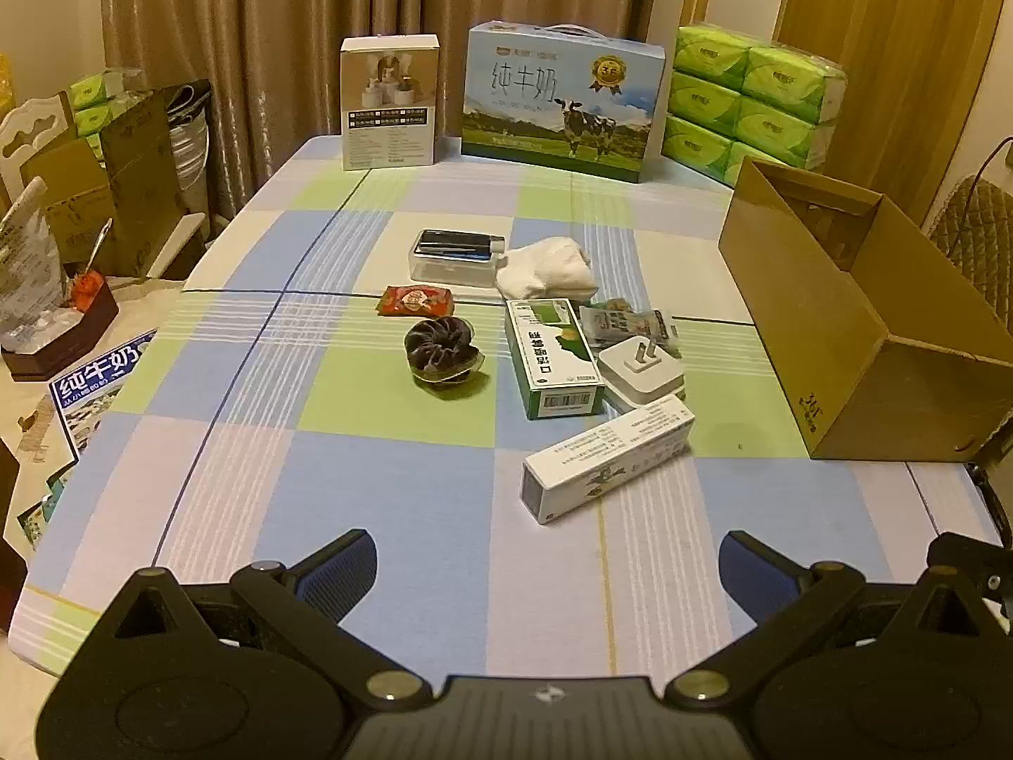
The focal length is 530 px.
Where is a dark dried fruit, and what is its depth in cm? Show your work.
Pixel: (440, 352)
Endpoints: (407, 358), (471, 339)
Size in the image = sqrt((471 - 407)**2 + (358 - 339)**2) = 67 px
Real size ~ 5.2 cm
Distance = focal length * real size / size in the image = 530 * 5.2 / 67 = 41.1 cm
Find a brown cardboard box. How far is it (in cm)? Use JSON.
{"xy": [893, 358], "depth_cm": 30.8}
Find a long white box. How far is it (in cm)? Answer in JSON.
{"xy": [591, 463], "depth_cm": 31.4}
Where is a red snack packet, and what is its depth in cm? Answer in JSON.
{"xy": [416, 301], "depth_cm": 45.0}
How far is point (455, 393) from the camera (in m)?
0.394
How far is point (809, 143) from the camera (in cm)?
62.0
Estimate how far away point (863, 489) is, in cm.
37.3
